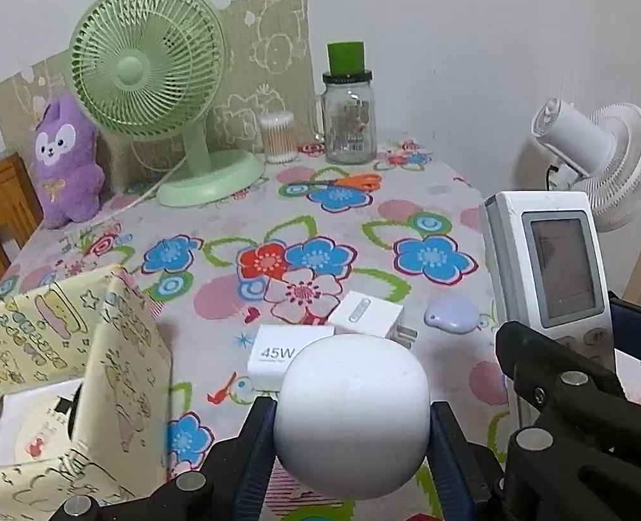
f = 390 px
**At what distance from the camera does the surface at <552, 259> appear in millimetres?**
About 119 mm

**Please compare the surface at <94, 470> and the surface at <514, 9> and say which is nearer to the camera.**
The surface at <94, 470>

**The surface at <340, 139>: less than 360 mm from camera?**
No

